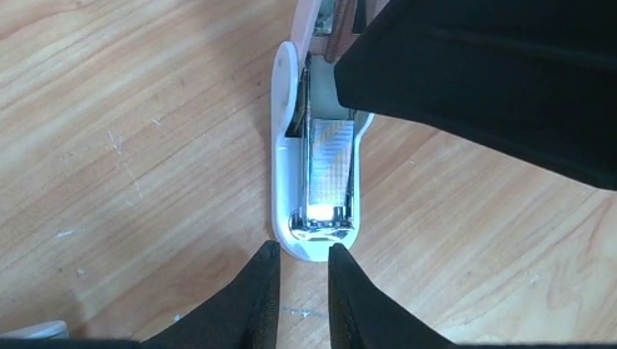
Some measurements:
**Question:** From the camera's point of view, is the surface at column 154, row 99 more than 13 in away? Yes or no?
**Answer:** no

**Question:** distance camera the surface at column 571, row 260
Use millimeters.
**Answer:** 203 mm

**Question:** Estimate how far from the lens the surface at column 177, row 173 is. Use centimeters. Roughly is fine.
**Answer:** 17 cm

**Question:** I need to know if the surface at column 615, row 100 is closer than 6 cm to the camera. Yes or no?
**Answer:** no

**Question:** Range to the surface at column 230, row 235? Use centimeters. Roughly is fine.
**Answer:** 17 cm

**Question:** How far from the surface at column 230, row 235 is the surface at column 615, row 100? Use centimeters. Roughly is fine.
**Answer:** 11 cm

